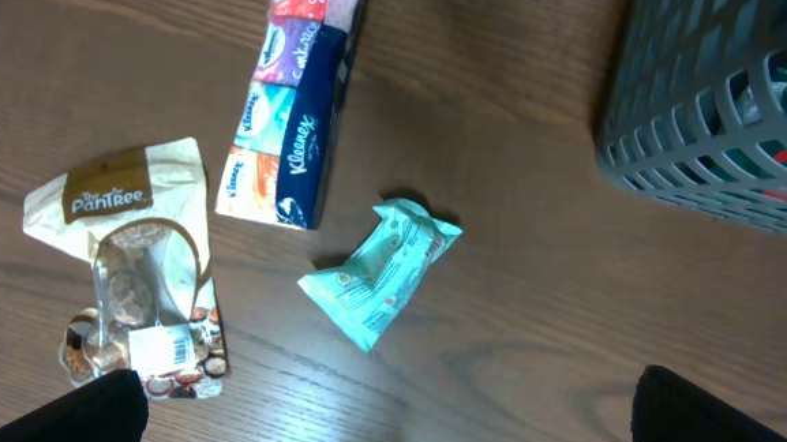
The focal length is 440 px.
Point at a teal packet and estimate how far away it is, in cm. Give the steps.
Pixel: (360, 291)
Edge pixels: (332, 317), (431, 218)
Apparent size = sqrt((431 - 332)^2 + (317 - 218)^2) = 140 px
Actual size ≈ 11.4 cm
Depth = focal length * actual size / apparent size = 440 * 11.4 / 140 = 35.8 cm
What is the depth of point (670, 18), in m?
0.275
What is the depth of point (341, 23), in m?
0.340
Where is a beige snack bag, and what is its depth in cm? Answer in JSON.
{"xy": [119, 212], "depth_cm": 35.6}
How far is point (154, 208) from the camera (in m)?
0.369
